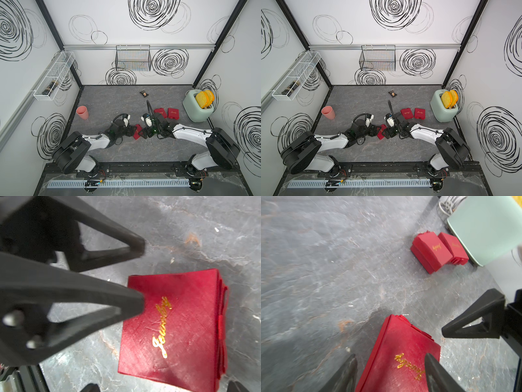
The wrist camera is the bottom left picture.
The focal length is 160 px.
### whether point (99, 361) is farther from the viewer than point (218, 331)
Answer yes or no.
yes

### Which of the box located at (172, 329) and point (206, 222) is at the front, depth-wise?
the box located at (172, 329)

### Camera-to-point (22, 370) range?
about 31 centimeters

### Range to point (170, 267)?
about 17 centimeters

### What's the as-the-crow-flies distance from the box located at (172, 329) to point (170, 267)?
about 8 centimeters

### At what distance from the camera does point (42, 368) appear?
about 28 centimeters

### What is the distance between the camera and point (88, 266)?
about 16 centimeters

